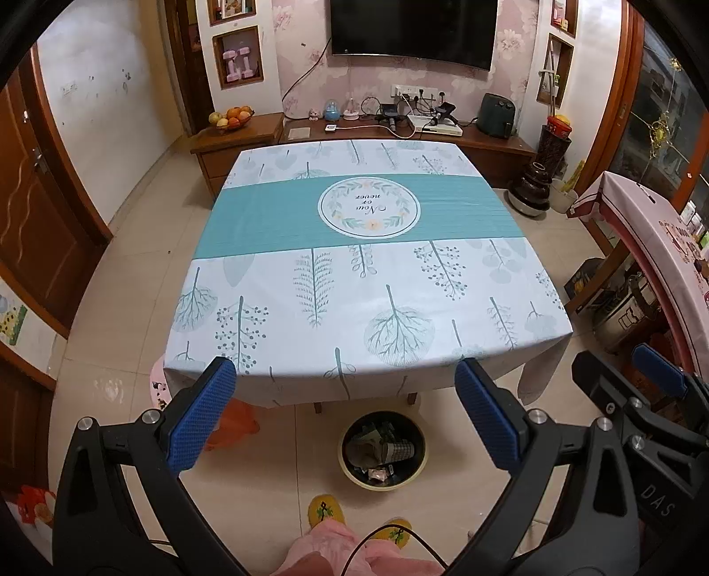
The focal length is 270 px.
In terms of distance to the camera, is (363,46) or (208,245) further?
(363,46)

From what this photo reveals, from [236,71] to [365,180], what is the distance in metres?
1.467

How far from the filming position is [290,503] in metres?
0.682

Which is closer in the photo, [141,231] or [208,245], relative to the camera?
[208,245]

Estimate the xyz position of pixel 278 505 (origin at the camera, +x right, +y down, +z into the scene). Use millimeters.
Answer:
(-240, 765, 672)

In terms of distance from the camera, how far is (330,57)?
1314mm

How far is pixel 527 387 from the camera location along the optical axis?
0.471 m

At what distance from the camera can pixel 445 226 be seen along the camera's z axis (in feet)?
1.617

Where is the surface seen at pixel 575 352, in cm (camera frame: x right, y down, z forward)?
(113.2, 36.5, 98.6)

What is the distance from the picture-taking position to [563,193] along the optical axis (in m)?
1.606

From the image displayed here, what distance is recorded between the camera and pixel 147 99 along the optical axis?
1.662 m

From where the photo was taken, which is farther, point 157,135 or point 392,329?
point 157,135

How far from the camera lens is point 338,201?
534mm

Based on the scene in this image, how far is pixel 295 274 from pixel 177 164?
2.526 metres

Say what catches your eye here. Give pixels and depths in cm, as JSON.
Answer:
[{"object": "desk", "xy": [372, 275], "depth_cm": 42.0}, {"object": "slippers", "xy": [322, 512], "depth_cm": 62.5}]

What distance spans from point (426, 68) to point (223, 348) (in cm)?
200.0

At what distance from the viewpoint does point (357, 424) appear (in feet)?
2.272

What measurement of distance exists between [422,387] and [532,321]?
0.210m
